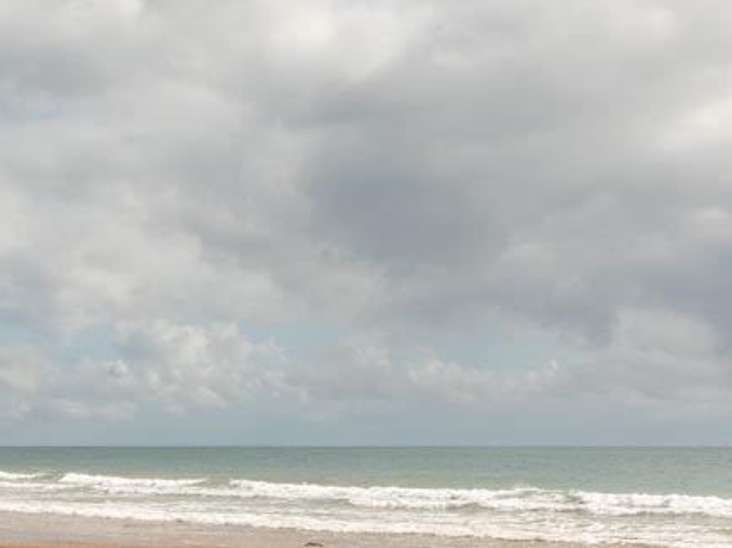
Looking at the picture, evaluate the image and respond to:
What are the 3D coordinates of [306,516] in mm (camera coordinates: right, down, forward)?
(-1459, 5723, 33747)

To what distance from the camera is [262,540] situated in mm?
26160

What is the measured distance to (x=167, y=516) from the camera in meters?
33.4

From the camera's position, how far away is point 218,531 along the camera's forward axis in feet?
92.4

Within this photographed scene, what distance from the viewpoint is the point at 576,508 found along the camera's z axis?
37.9 metres

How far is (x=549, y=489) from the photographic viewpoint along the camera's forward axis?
54913 millimetres

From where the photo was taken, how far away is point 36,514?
33.6 metres

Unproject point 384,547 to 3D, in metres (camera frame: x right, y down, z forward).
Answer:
(0.26, 4.66, 24.63)

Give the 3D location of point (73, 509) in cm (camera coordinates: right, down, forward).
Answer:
(-757, 612, 3627)

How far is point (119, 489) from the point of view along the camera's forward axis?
48226 mm

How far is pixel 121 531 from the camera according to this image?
91.5ft

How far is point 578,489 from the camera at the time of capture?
5906 cm
